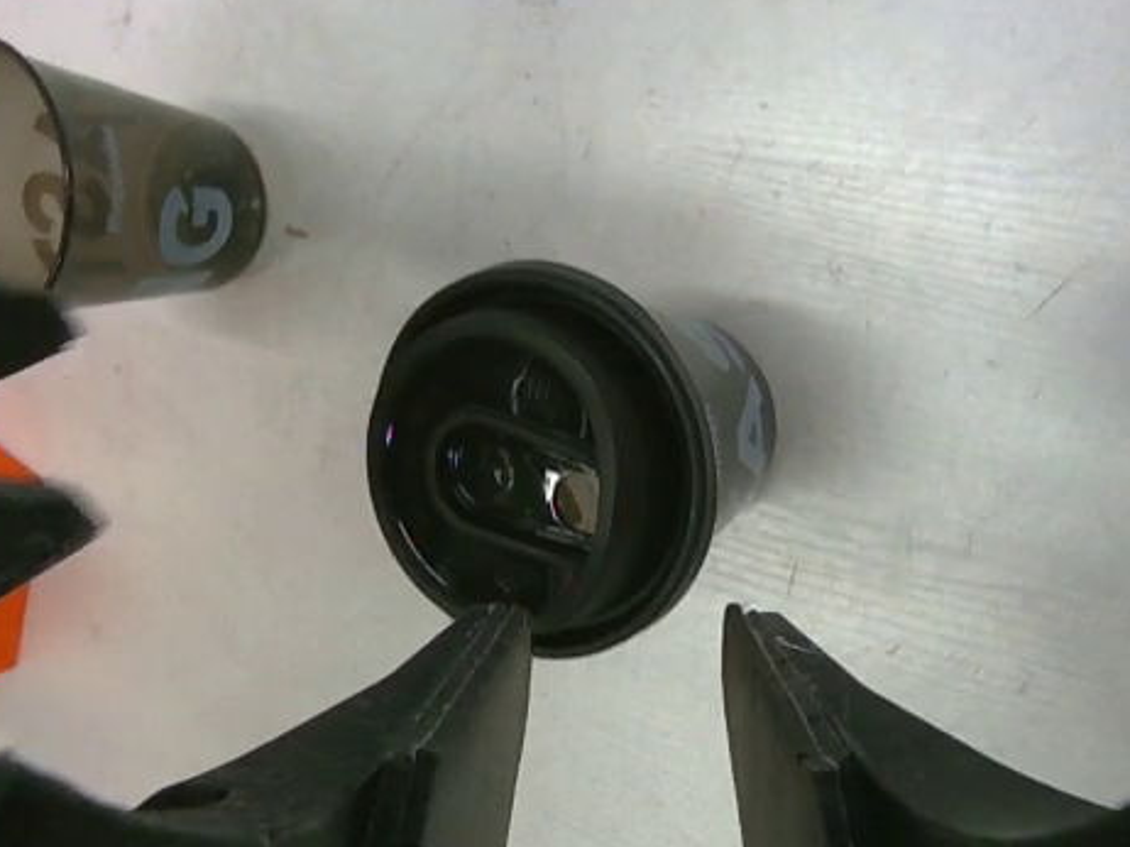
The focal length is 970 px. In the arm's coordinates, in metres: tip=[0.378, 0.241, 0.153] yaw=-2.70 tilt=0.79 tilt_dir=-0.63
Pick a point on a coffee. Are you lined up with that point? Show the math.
Coffee: at (558, 458)
Where the gripper would land if lowered vertically: (724, 502)
Gap right in the image ≈ -0.033 m
Gap up in the image ≈ 0.008 m
Image right, in the arm's axes = (cos(yaw), sin(yaw)) = (cos(-2.70), sin(-2.70)) = (-0.904, -0.427)
Image up, in the arm's axes = (-sin(yaw), cos(yaw)) = (0.427, -0.904)
Move = gap right × image right + gap up × image up = -0.033 × (-0.904, -0.427) + 0.008 × (0.427, -0.904) = (0.033, 0.007) m
Goal = tip + move = (0.378, 0.241) + (0.033, 0.007) = (0.411, 0.248) m
Distance to move = √(0.033² + 0.007²) = 0.034 m
Lined up (within 0.02 m)? 0.034 ≥ 0.02, so no
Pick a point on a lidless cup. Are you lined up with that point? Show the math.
Lidless cup: at (81, 165)
Where the gripper would land if lowered vertically: (724, 502)
Gap right in the image ≈ -0.208 m
Gap up in the image ≈ 0.075 m
Image right, in the arm's axes = (cos(yaw), sin(yaw)) = (cos(-2.70), sin(-2.70)) = (-0.904, -0.427)
Image up, in the arm's axes = (-sin(yaw), cos(yaw)) = (0.427, -0.904)
Move = gap right × image right + gap up × image up = -0.208 × (-0.904, -0.427) + 0.075 × (0.427, -0.904) = (0.220, 0.021) m
Goal = tip + move = (0.378, 0.241) + (0.220, 0.021) = (0.598, 0.262) m
Distance to move = √(0.220² + 0.021²) = 0.221 m
Lined up (within 0.02 m)? 0.221 ≥ 0.02, so no
